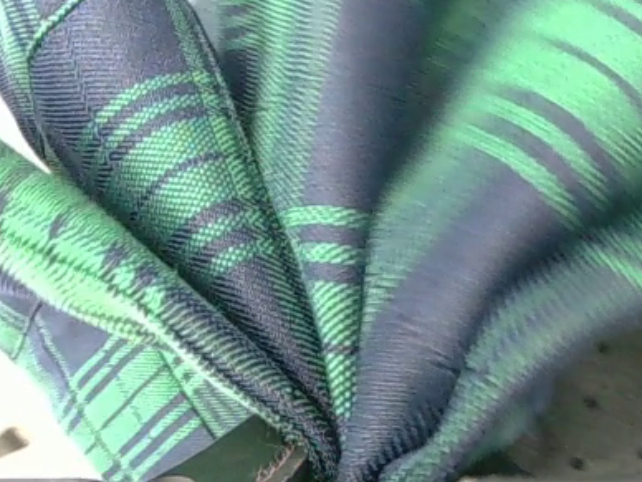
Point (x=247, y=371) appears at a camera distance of 10.1 centimeters.
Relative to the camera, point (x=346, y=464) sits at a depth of 8.5 centimeters.
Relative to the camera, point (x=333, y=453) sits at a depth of 9.1 centimeters.
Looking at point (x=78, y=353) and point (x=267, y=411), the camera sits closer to point (x=267, y=411).
